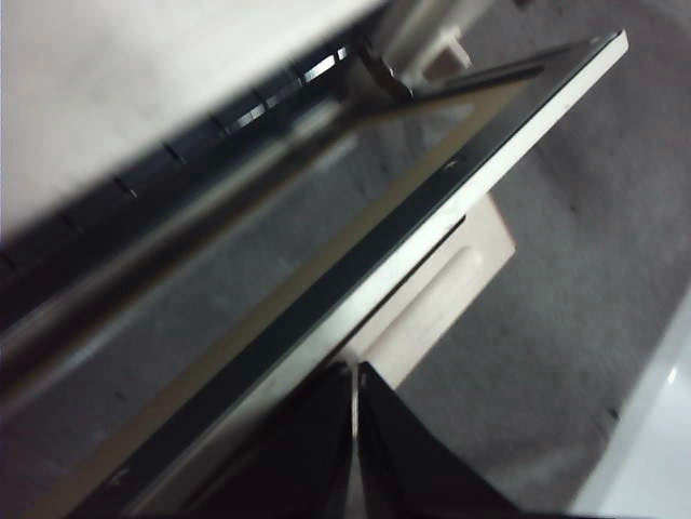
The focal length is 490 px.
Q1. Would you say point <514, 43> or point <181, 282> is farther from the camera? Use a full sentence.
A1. Depth comparison of point <514, 43> and point <181, 282>: the farther is point <514, 43>.

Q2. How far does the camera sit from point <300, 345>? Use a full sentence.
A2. The z-distance from the camera to point <300, 345> is 10.2 cm.

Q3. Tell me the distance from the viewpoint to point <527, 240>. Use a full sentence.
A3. The camera sees point <527, 240> at a depth of 36.0 cm.

